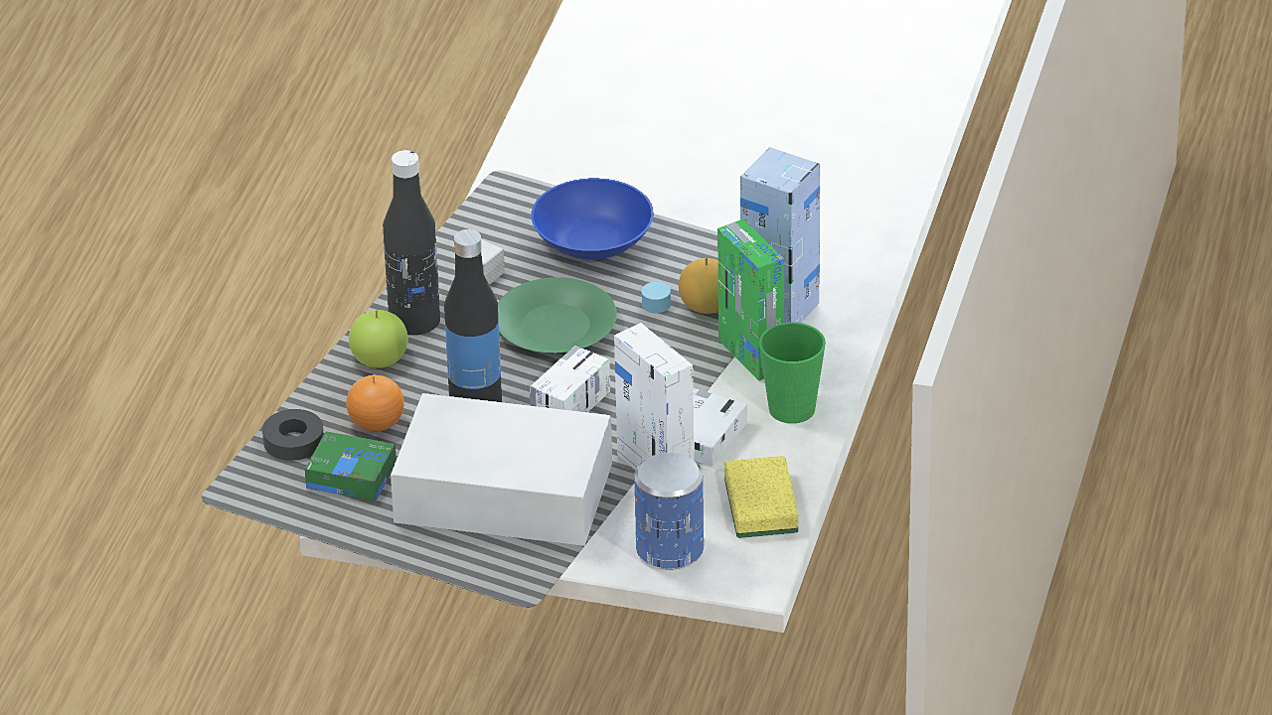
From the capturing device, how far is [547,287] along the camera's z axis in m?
5.596

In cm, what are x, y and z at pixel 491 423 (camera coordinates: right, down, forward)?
(-16.0, 7.3, 531.1)

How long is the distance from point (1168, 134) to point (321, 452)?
175.4 centimetres

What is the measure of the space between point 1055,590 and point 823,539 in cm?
31.0

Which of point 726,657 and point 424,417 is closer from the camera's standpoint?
point 424,417

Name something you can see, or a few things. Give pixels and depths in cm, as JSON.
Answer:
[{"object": "box", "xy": [747, 292], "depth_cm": 541.9}]

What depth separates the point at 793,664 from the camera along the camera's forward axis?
5.990 m

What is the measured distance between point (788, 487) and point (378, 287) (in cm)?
144.7

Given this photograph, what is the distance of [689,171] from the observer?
579.7cm

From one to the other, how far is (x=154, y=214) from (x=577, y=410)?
59.11 inches

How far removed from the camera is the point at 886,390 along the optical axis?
21.048ft

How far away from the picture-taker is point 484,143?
6877mm

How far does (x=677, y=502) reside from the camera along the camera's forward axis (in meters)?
5.158

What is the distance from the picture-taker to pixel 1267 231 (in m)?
6.677

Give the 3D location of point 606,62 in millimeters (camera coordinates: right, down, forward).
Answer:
(-36, -368, 5981)

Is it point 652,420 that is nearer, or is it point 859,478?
point 652,420

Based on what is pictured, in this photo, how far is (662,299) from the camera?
18.261 ft

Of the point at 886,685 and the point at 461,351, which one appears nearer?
the point at 461,351
